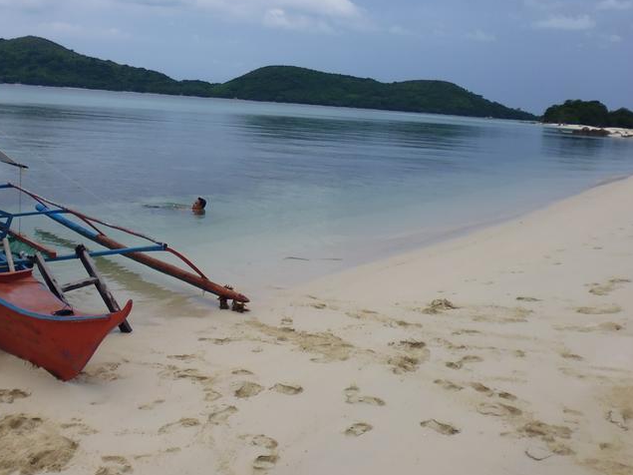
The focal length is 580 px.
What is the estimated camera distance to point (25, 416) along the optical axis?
466 centimetres

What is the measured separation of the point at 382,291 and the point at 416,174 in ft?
66.3

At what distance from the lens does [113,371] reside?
5.65m

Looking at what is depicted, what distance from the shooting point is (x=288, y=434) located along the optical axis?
454cm

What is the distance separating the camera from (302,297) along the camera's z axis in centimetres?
861

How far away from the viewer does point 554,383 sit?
5.49m

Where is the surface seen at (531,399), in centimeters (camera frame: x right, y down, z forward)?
(178, 134, 521)

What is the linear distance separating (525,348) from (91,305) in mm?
5499

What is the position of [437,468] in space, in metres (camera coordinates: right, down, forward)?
(0.80, 1.56, 4.21)

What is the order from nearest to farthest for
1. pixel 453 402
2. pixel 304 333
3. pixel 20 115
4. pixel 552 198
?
pixel 453 402
pixel 304 333
pixel 552 198
pixel 20 115

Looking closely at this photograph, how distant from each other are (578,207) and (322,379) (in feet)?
47.3

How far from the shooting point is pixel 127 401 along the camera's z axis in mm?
5069

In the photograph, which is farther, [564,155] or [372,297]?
[564,155]

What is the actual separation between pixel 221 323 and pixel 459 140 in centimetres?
5878

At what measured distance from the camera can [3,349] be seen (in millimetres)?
5986

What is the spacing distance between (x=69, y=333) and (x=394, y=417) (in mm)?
2893

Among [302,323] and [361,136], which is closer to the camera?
[302,323]

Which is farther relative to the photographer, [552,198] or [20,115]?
[20,115]

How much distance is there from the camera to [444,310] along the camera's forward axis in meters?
7.65

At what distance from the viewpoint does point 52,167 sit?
21.4 metres

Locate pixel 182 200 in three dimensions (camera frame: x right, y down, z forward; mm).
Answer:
(-4043, -1129, 17280)

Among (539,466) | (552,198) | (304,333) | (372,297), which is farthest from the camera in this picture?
(552,198)

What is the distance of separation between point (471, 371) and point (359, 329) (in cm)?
157
